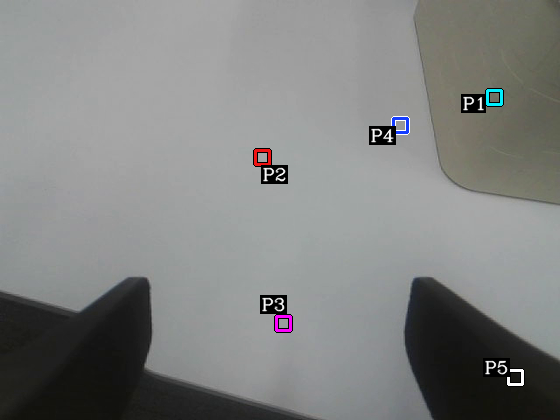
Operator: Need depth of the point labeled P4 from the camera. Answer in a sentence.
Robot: In camera coordinates, the point labeled P4 has a depth of 48.0 centimetres.
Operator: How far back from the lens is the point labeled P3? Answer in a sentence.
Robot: The point labeled P3 is at a depth of 34.1 centimetres.
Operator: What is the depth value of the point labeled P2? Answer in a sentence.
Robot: Seen from the camera, the point labeled P2 lies at a depth of 42.7 centimetres.
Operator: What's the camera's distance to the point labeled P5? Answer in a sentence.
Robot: By my estimate, the point labeled P5 is 7.3 centimetres from the camera.
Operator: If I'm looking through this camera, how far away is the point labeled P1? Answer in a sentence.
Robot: In this image, the depth of the point labeled P1 is roughly 36.3 centimetres.
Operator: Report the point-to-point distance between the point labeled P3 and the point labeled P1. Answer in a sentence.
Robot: A string stretched from the point labeled P3 to the point labeled P1 would measure 25.1 centimetres.
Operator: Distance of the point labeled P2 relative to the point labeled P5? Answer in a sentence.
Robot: The straight-line distance between the point labeled P5 and the point labeled P2 is 36.4 centimetres.
